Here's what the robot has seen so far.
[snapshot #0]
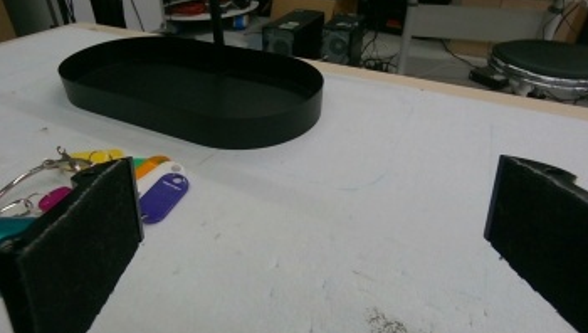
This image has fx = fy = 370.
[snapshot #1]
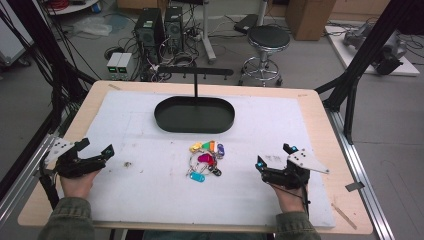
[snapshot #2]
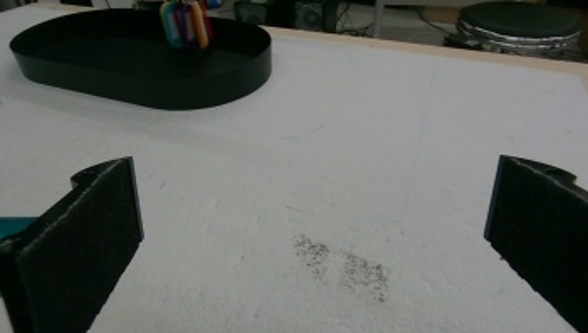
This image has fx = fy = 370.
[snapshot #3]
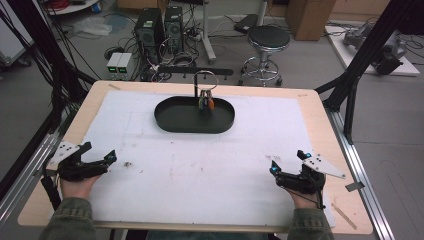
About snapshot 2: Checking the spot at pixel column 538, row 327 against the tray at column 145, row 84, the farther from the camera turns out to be the tray at column 145, row 84.
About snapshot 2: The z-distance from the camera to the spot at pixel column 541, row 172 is 8.0 centimeters.
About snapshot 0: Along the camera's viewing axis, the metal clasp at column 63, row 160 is 26.0 centimeters out.
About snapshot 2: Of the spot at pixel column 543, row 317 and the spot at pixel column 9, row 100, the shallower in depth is the spot at pixel column 543, row 317.
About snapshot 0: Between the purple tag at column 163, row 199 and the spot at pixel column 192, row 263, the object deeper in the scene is the purple tag at column 163, row 199.
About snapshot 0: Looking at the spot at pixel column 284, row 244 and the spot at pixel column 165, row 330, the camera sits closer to the spot at pixel column 165, row 330.
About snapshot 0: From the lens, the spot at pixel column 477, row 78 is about 211.2 centimeters away.
